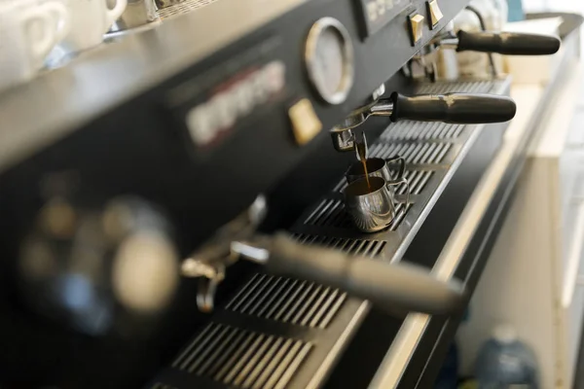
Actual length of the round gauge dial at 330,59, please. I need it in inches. 2.5
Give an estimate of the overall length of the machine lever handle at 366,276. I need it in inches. 5.6
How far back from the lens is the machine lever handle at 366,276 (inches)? 23.5
